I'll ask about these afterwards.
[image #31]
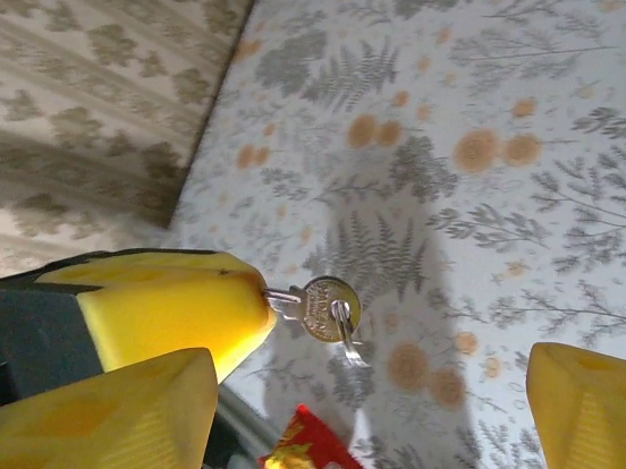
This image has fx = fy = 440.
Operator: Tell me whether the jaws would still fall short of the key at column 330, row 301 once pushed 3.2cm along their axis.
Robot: no
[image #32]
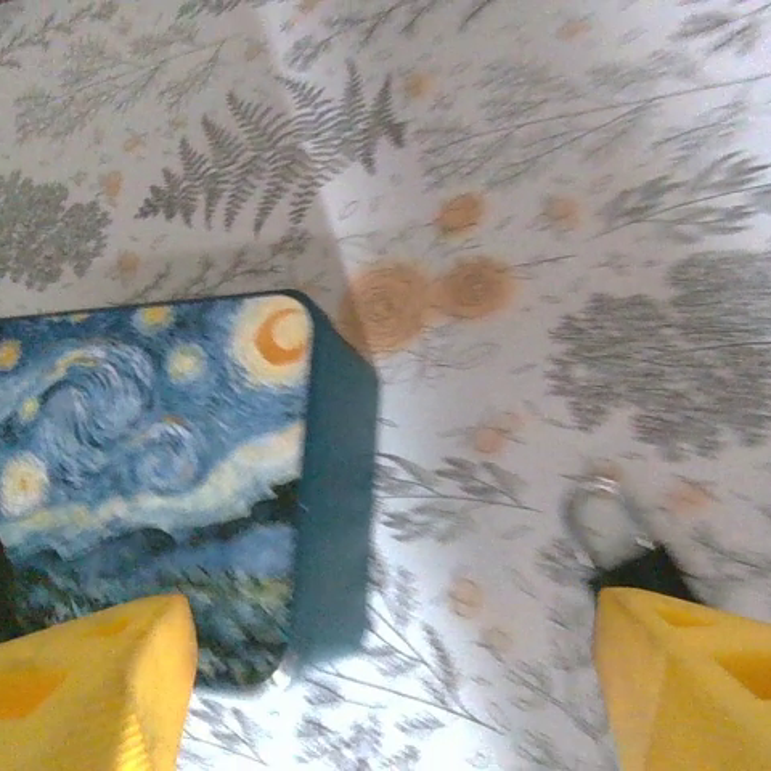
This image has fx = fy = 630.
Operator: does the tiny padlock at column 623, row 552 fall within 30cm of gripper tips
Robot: yes
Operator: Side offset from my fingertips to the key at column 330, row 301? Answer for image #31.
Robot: 1.0cm to the left
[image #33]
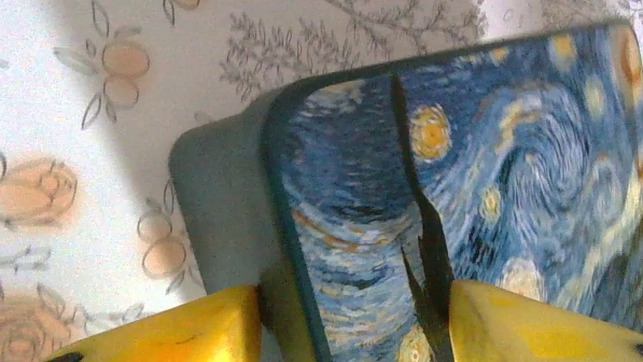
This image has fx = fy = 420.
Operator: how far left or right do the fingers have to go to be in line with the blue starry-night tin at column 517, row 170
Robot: 4.3cm to the right
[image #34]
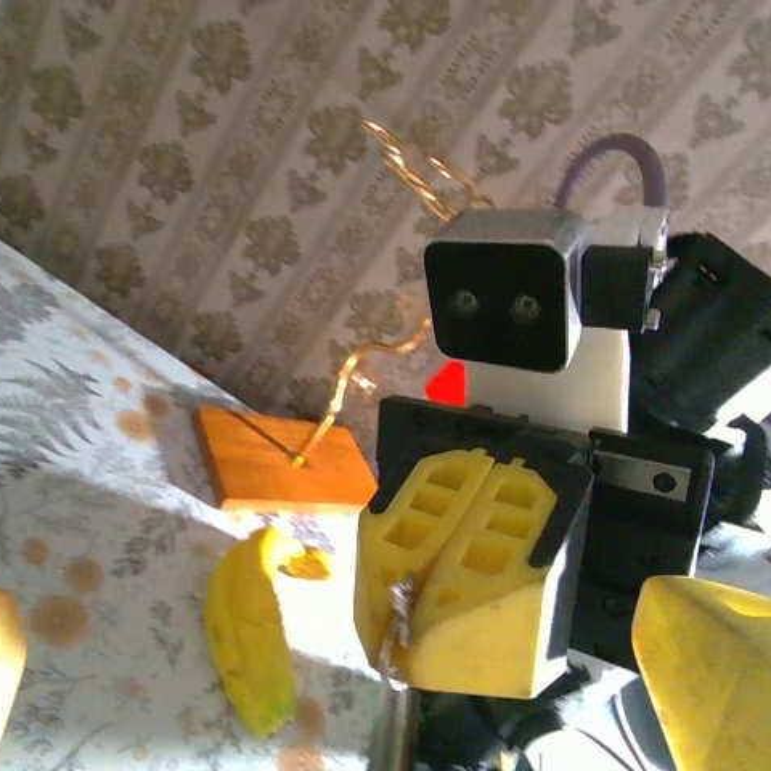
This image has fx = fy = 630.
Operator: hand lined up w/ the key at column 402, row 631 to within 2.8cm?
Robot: no
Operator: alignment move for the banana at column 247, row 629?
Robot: 5.2cm to the left, 28.6cm down
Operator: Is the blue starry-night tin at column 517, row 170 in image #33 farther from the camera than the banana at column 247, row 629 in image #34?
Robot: no
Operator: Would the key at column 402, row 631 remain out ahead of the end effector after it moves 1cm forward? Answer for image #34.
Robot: yes
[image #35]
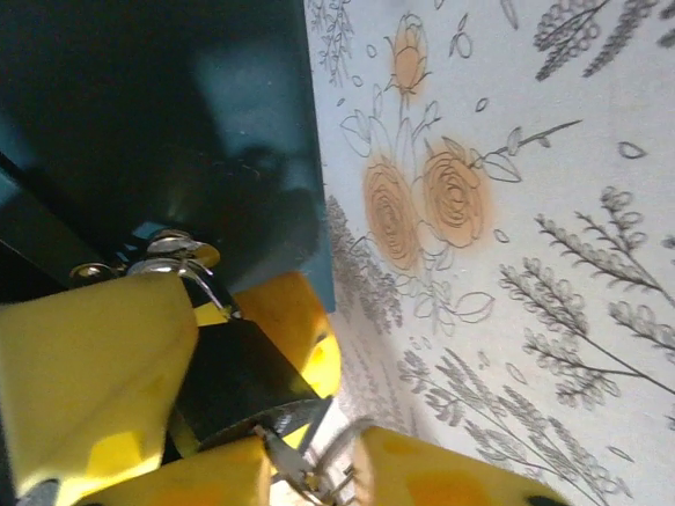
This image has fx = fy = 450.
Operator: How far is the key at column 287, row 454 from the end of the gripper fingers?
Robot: around 0.5cm
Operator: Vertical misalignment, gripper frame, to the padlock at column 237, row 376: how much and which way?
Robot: 1.6cm up
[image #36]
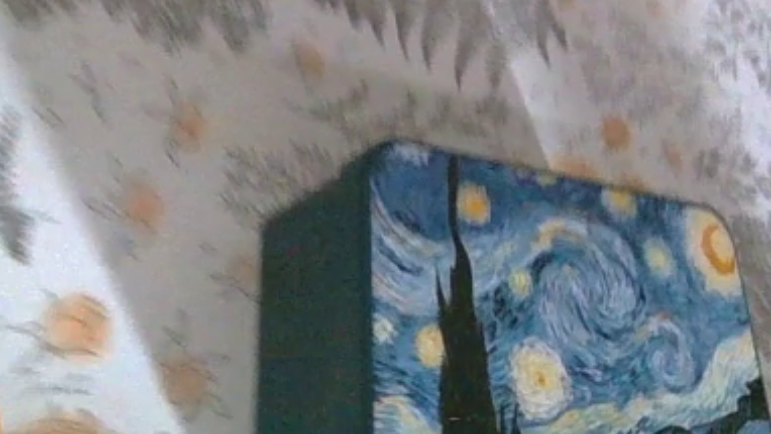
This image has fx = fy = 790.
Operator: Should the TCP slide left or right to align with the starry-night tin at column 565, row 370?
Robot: right
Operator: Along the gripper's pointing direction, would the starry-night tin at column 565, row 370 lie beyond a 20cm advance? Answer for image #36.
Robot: no
